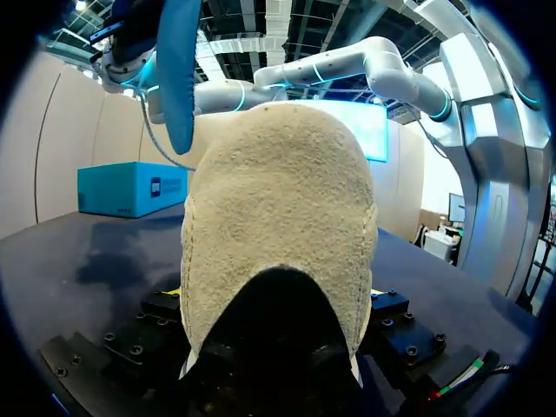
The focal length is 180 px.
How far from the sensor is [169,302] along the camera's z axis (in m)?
0.07

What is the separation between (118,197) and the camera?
13.39 inches

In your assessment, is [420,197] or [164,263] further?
[420,197]

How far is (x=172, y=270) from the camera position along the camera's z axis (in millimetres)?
177

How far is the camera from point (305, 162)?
65 millimetres

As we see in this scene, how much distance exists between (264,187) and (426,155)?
3.46 meters

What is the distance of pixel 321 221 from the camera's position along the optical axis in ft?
0.20

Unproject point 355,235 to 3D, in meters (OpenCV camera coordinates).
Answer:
(0.029, 0.009, 0.063)

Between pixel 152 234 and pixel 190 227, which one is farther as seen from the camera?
pixel 152 234

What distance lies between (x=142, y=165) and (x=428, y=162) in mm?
3486

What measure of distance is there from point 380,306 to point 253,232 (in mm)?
75

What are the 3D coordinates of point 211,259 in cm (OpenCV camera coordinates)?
(-2.3, 1.6, 6.0)

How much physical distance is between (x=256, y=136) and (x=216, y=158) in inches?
0.71

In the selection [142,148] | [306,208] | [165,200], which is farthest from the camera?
[142,148]

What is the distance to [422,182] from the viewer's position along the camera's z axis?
228.4 centimetres

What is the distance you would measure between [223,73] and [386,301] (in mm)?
5570

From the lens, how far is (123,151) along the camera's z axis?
159.7cm

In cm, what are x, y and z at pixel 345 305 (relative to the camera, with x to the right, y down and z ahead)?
(2.5, 3.4, 5.8)

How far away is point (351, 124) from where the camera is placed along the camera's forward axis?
1.69 m

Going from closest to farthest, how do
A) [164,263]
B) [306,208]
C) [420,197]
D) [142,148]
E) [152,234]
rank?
[306,208] < [164,263] < [152,234] < [142,148] < [420,197]

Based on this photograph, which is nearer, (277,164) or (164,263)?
(277,164)

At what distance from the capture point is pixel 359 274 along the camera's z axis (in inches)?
2.40

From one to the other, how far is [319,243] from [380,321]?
2.14 inches
